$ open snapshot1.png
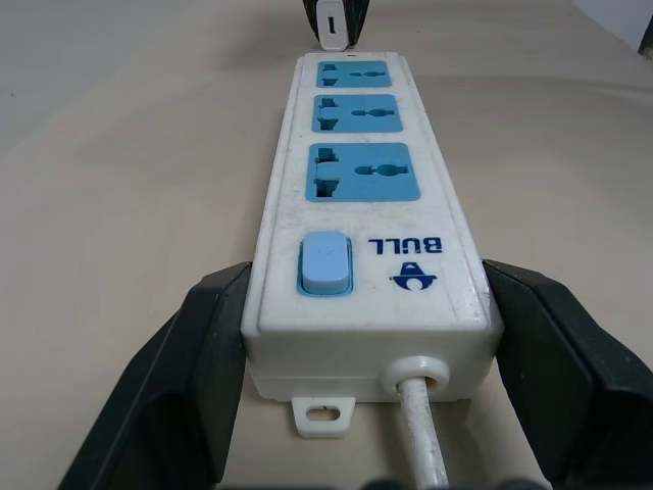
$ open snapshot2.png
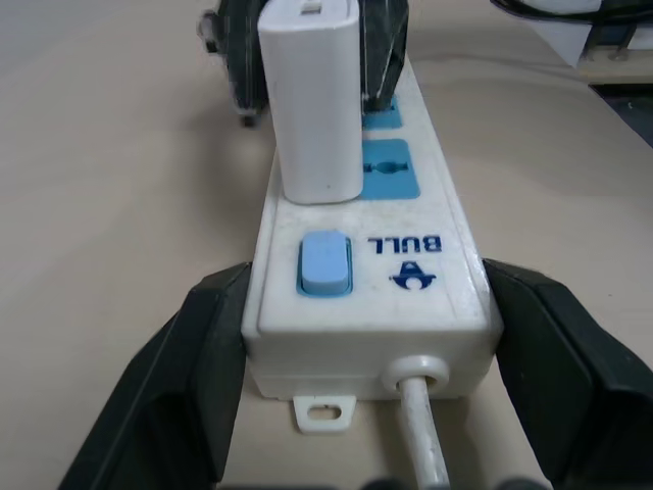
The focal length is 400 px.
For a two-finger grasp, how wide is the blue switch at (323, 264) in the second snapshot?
12 mm
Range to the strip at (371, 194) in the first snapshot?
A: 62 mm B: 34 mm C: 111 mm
C
